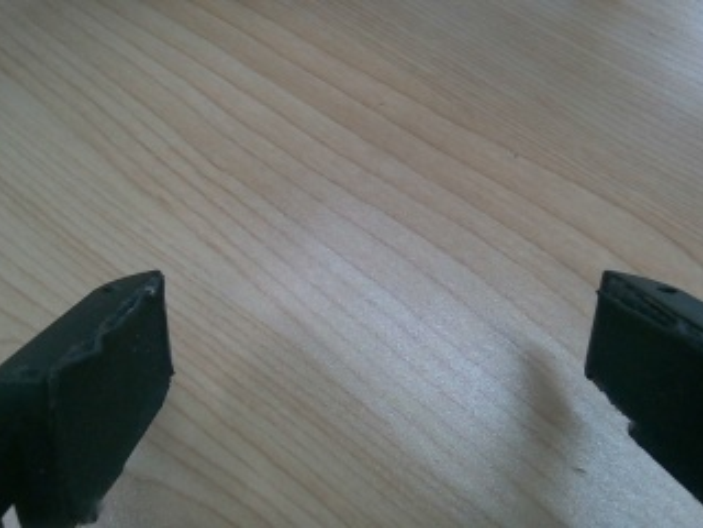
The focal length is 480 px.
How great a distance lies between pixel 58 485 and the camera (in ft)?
0.192

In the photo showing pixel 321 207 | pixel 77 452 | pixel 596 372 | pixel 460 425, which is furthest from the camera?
pixel 321 207

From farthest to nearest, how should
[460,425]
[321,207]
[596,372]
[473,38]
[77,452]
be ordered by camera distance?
[473,38]
[321,207]
[460,425]
[596,372]
[77,452]

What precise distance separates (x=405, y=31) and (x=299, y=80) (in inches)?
1.63

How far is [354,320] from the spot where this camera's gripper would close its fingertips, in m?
0.011

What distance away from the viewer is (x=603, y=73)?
0.505 ft

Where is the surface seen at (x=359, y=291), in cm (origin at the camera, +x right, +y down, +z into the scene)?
(0.2, 0.7, 12.2)

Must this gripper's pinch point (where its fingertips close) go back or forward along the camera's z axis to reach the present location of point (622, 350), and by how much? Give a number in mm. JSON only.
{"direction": "back", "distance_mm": 33}

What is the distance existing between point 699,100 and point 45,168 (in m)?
0.201

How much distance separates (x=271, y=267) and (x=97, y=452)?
66 mm

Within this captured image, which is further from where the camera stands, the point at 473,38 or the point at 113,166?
the point at 473,38

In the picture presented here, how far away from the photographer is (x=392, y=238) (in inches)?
5.07

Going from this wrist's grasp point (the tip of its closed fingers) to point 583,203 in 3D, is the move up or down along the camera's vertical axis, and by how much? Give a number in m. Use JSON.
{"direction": "up", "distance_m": 0.023}

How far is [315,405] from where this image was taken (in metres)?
0.110

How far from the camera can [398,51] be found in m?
0.160

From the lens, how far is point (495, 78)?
15.4 centimetres

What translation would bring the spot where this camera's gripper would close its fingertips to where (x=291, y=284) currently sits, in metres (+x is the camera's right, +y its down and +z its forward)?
(-0.021, -0.001, 0.011)

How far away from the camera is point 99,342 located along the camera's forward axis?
6.6 centimetres

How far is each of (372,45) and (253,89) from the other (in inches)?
1.70

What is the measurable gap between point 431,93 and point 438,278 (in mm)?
64

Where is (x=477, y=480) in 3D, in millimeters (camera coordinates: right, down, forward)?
(27, 46, 103)

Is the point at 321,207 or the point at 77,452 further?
the point at 321,207

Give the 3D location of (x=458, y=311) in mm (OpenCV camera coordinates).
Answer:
(26, 12, 120)

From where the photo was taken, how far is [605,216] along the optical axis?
0.131 metres

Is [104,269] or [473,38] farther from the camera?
[473,38]

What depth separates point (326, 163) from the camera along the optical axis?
0.459 feet

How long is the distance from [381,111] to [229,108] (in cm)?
4.8
